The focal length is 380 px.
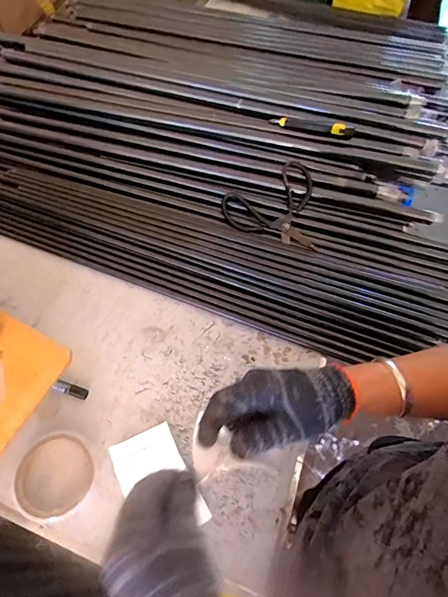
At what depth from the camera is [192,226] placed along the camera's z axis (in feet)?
2.12

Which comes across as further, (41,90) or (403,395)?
(41,90)

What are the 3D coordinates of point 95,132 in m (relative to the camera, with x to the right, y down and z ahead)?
(-0.253, -0.327, 0.723)

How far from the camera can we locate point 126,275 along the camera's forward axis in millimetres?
615

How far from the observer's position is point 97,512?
465mm

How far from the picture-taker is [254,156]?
27.69 inches

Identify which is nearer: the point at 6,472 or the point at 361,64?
the point at 6,472

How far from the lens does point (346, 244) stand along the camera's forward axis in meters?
0.67

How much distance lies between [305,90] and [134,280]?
0.51 m

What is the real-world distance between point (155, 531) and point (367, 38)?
1.12m

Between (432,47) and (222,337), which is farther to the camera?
(432,47)

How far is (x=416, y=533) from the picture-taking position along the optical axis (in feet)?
0.84

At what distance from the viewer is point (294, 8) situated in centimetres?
105.1

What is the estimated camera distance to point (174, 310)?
60.0 cm

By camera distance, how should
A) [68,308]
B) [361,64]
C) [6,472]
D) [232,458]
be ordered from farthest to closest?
[361,64], [68,308], [6,472], [232,458]

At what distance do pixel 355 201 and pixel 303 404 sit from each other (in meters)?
0.46

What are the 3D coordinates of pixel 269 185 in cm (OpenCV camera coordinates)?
(8.3, -20.8, 68.7)

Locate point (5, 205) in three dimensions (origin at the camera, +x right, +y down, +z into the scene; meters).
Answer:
(-0.385, -0.164, 0.649)

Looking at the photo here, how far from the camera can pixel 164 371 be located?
1.806 feet

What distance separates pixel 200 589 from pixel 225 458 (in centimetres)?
9.7

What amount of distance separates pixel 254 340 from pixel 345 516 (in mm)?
276

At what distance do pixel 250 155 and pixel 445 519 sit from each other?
622 millimetres

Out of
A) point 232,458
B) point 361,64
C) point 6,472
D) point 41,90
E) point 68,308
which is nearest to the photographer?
point 232,458
